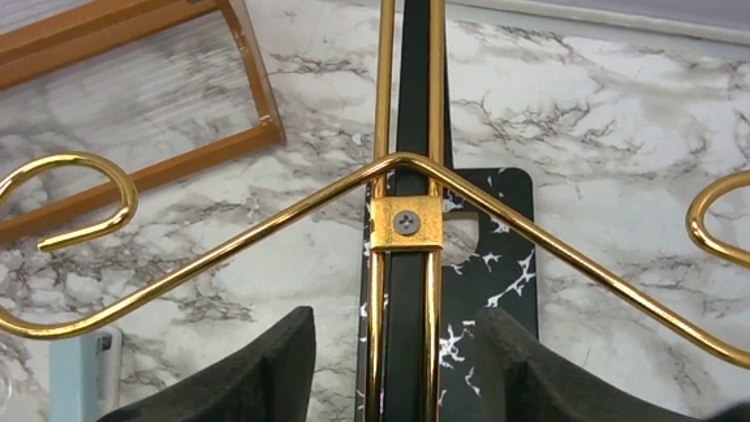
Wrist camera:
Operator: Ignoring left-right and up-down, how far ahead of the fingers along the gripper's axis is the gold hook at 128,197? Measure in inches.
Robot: It's 1.0 in.
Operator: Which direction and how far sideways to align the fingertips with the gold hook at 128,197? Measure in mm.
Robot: Close to 77 mm left.
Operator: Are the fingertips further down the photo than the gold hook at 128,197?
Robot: Yes.
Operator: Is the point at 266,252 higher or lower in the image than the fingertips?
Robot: The point at 266,252 is higher in the image.
